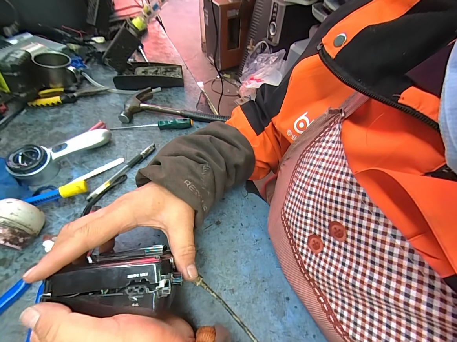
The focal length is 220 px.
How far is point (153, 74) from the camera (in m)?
0.54
